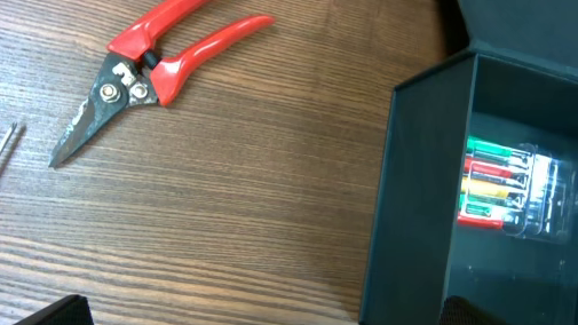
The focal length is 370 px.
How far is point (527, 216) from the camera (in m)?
0.298
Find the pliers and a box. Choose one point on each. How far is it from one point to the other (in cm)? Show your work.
Pliers: at (124, 89), depth ≈ 23.2 cm
Box: at (533, 88), depth ≈ 23.6 cm
Gap across the image ≈ 26.0 cm
Depth gap = 23.6 - 23.2 = 0.4 cm
Straight-line distance = √(gap across the image² + depth gap²) = √(26.0² + 0.4²) = 26.0 cm
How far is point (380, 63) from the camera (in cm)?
28.1
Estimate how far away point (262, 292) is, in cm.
25.8
